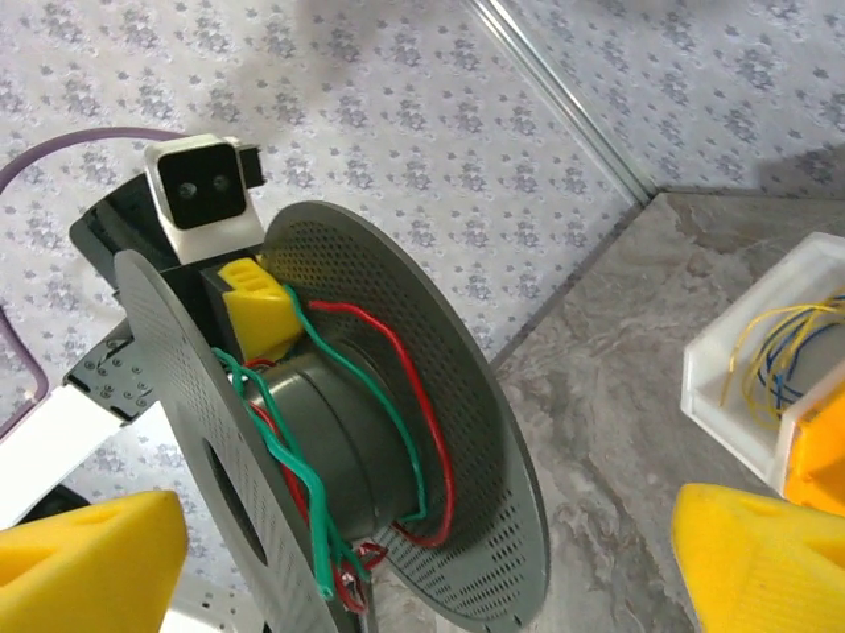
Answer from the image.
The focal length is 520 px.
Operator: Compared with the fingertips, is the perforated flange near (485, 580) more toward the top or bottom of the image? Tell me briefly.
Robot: The perforated flange near (485, 580) is closer to the bottom edge than the fingertips.
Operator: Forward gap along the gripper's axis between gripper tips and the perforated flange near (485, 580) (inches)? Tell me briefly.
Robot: Around 2.3 inches forward.
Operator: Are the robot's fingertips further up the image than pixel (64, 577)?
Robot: Yes.
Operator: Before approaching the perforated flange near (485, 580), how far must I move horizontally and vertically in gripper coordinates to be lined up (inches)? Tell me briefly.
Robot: Move the gripper 0.8 inches right and 3.7 inches down.
